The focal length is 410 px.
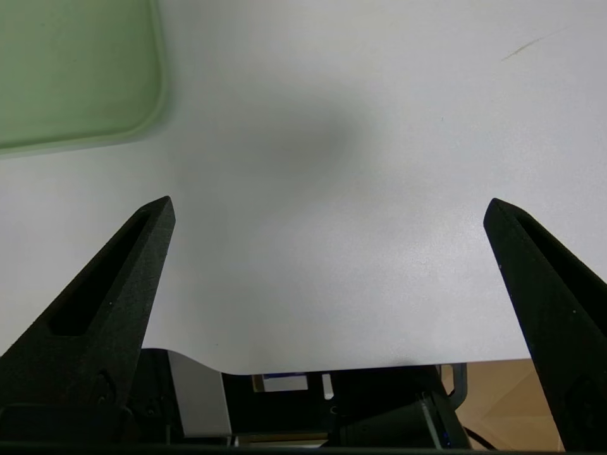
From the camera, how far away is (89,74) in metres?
0.245

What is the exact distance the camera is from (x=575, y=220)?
0.247 metres

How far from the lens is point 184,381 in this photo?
396 millimetres

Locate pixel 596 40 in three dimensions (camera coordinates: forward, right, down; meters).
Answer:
(0.226, 0.159, -0.102)

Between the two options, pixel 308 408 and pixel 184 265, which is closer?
pixel 184 265

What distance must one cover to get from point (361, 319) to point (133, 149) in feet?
0.597

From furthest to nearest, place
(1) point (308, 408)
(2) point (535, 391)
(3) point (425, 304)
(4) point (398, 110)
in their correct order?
(2) point (535, 391), (1) point (308, 408), (3) point (425, 304), (4) point (398, 110)

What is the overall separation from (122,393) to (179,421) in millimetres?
375

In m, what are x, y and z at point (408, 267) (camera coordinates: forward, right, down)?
(0.260, 0.066, 0.025)

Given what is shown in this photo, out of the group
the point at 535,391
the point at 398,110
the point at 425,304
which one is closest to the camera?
the point at 398,110

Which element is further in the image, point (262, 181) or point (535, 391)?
point (535, 391)

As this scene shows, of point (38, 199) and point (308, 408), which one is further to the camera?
point (308, 408)

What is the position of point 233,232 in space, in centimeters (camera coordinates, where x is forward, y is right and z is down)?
(26.2, -4.5, 0.3)

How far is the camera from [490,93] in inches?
9.26

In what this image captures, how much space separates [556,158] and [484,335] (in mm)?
117

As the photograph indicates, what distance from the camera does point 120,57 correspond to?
9.51 inches

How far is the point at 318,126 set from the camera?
245 mm

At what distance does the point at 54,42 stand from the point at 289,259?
0.194 metres

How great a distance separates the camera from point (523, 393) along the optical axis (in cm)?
104.3

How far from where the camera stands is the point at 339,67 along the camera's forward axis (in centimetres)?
23.7

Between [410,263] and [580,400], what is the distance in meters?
0.183

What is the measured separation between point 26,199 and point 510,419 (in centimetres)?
119.0

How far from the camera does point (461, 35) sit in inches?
9.05
